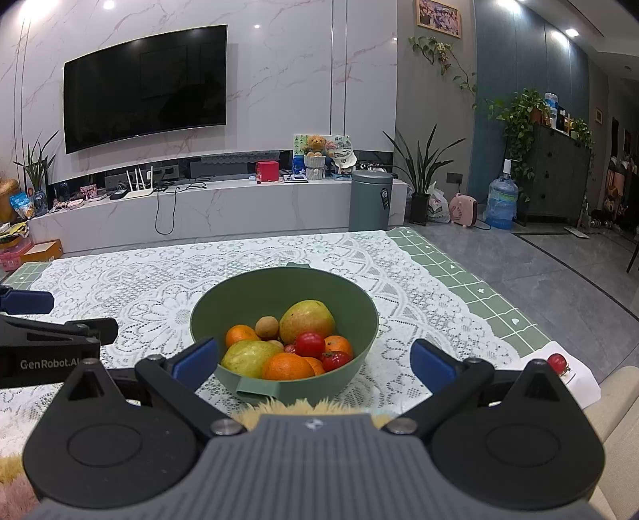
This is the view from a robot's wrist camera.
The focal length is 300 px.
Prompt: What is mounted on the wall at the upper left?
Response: a black flat-screen TV

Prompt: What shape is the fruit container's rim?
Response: The rim is round.

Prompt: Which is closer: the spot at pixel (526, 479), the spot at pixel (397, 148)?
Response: spot at pixel (526, 479)

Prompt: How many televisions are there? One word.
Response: One

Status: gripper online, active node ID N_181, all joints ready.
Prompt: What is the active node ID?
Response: N_181

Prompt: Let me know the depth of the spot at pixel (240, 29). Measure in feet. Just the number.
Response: 4.8

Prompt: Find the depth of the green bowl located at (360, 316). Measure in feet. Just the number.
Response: 1.1

